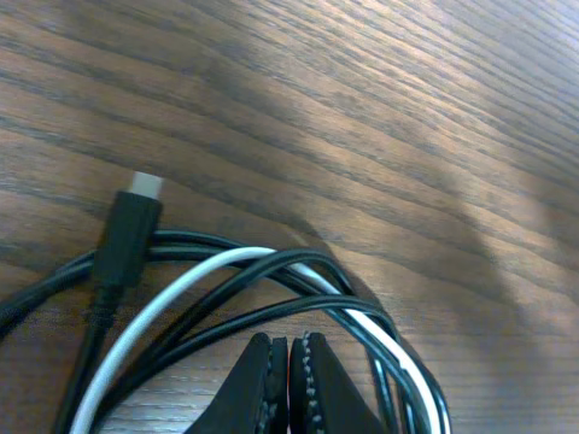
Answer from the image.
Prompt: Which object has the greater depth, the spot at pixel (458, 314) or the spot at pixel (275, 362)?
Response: the spot at pixel (458, 314)

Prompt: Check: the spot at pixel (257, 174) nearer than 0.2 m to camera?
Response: yes

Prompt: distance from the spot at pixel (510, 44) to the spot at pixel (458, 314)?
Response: 0.135 m

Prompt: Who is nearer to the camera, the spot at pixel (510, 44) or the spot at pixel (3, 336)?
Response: the spot at pixel (3, 336)

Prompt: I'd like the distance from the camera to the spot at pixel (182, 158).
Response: 0.117 m

